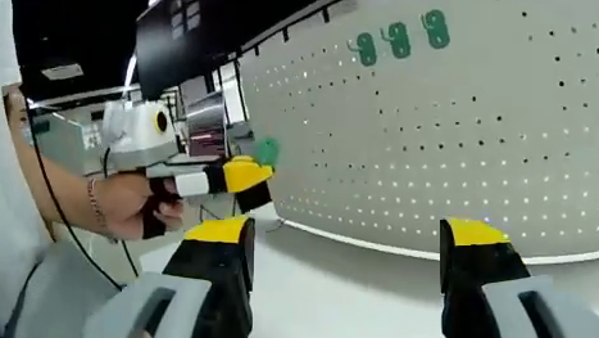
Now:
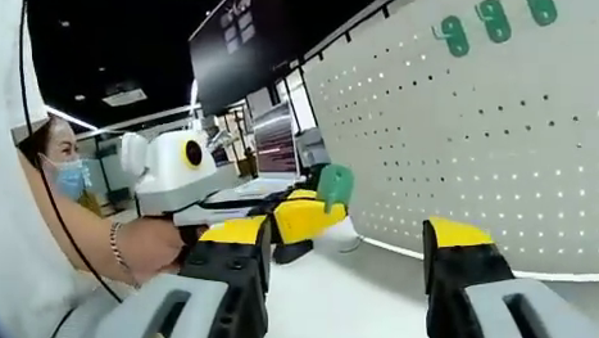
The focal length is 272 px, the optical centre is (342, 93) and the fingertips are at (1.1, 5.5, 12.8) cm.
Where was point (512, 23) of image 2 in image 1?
[414, 44]
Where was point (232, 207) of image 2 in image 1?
[190, 165]
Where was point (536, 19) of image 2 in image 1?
[431, 43]
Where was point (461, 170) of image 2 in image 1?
[377, 160]
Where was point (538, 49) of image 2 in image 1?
[436, 67]
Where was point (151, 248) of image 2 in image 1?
[125, 198]
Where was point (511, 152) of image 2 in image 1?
[419, 147]
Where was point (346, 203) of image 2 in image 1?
[273, 167]
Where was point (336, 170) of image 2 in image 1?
[265, 140]
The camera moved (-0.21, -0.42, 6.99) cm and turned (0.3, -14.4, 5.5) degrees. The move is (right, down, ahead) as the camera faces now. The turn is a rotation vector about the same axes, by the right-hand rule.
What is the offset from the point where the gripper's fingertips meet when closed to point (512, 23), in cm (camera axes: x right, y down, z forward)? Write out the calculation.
Same point in image 1: (414, 44)
Lens distortion: too large to triangulate
Depth by eye ~ 21.4 cm
Right of the camera ~ 16.1 cm
Down from the camera ~ -6.6 cm
From the fingertips = (right, down, depth) - fingertips = (16.1, -6.6, 21.4) - (1.1, 5.5, 12.8) = (15.0, -12.1, 8.6) cm
If I closed now, would that point be between the fingertips? no
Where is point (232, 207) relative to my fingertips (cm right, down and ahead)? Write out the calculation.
Same point in image 1: (190, 165)
Lens distortion: too large to triangulate
Depth by eye ~ 21.0 cm
Right of the camera ~ -9.6 cm
Down from the camera ~ 10.0 cm
From the fingertips = (right, down, depth) - fingertips = (-9.6, 10.0, 21.0) - (1.1, 5.5, 12.8) = (-10.7, 4.5, 8.2) cm
If I closed now, would that point be between the fingertips? no
